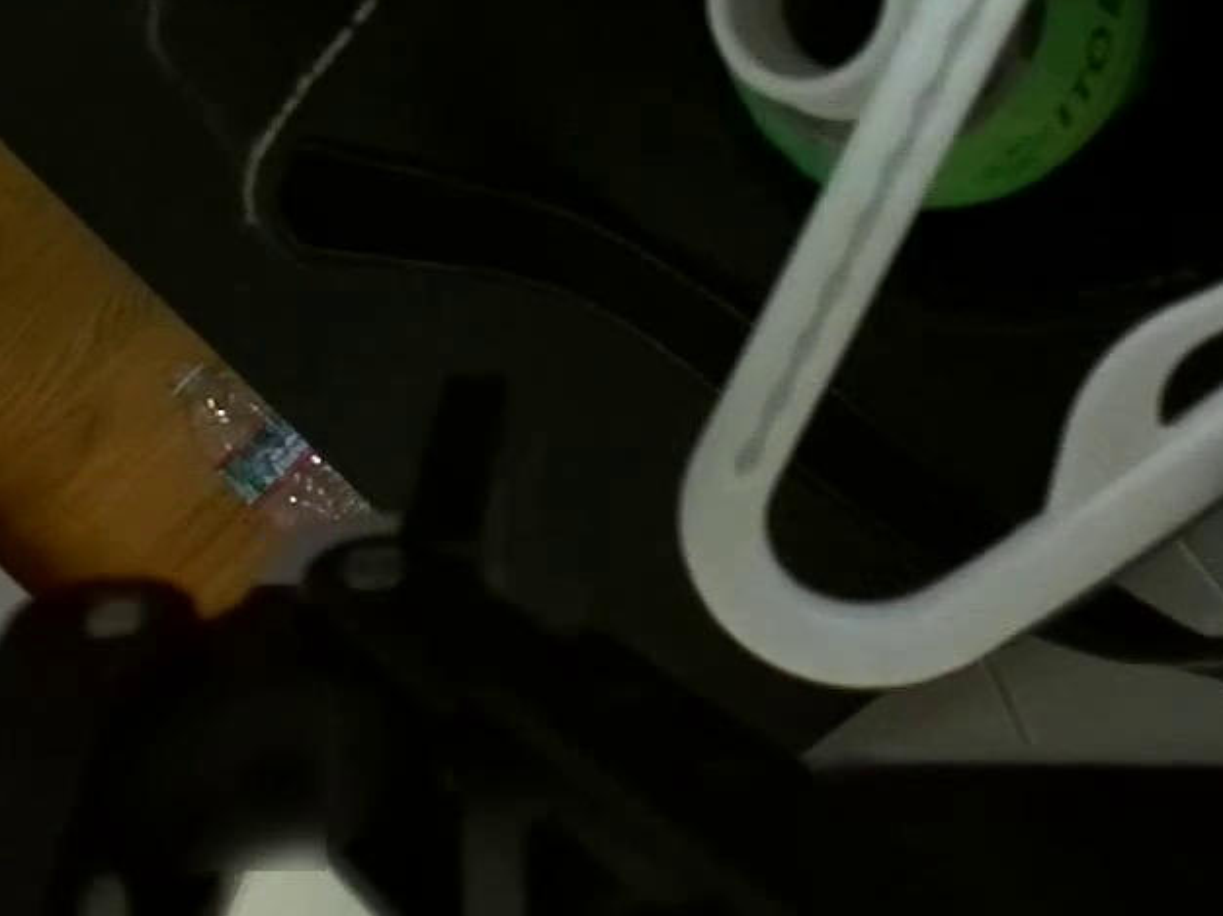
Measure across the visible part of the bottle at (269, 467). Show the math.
Actual size ≈ 14.0 cm
Edge pixels: (178, 379), (327, 523)
Apparent size = √((327 - 178)² + (523 - 379)²) = 207 px
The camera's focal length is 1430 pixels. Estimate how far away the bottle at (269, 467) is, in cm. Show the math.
Distance from the camera = focal length · actual size / apparent size = 1430 · 14.0 / 207 = 96.7 cm
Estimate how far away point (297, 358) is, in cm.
48.3
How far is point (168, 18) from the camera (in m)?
0.217
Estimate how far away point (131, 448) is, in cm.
98.0
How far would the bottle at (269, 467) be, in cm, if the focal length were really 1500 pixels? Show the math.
Distance from the camera = focal length · actual size / apparent size = 1500 · 14.0 / 207 = 101.4 cm
